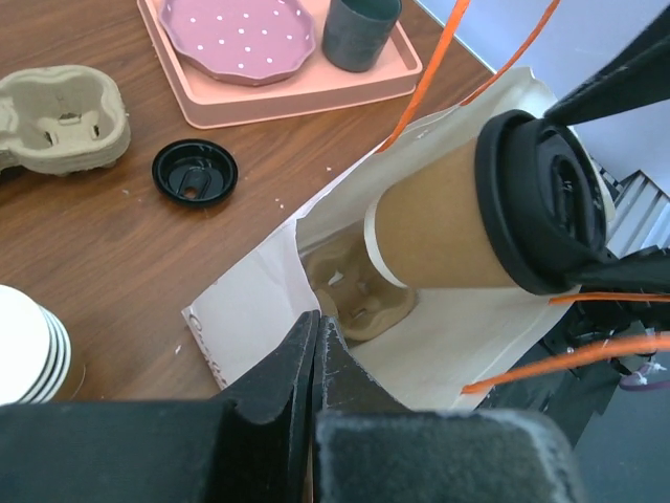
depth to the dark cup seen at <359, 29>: 20 inches
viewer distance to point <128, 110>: 19 inches
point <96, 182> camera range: 17 inches
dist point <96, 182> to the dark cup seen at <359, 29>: 14 inches
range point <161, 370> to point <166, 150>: 9 inches
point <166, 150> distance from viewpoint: 18 inches
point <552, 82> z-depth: 27 inches
